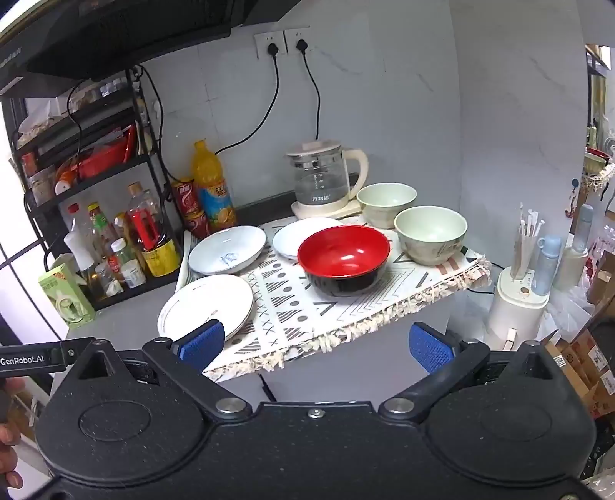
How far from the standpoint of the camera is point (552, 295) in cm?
79.7

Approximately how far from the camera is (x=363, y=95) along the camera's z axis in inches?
31.95

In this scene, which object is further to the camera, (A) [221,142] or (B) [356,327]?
(A) [221,142]

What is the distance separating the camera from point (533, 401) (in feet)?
0.152

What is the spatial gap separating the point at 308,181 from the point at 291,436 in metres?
0.690

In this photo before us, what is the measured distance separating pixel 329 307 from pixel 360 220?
1.025 feet

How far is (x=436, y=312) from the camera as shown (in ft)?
2.010

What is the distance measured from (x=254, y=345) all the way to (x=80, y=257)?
51.2 cm

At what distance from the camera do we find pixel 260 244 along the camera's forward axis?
670 mm

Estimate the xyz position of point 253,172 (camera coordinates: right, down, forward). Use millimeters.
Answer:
(-185, -238, 809)

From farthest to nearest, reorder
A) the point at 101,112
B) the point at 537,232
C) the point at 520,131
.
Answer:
1. the point at 520,131
2. the point at 537,232
3. the point at 101,112

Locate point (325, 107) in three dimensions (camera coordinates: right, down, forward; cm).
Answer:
(2.8, -44.3, 79.1)

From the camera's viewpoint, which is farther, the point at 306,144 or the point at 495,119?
the point at 495,119

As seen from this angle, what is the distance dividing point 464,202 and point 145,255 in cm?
126.3

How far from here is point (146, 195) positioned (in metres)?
0.577

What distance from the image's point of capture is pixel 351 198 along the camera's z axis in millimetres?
785

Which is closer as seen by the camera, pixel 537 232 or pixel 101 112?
pixel 101 112

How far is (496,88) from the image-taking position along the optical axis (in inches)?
30.32

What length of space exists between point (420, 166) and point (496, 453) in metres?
1.128

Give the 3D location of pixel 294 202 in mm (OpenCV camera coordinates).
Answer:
(-66, -155, 862)

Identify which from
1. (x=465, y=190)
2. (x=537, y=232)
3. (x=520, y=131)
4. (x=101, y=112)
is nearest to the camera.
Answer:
(x=101, y=112)

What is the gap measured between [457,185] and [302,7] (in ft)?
3.180

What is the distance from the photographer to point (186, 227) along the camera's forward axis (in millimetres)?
743
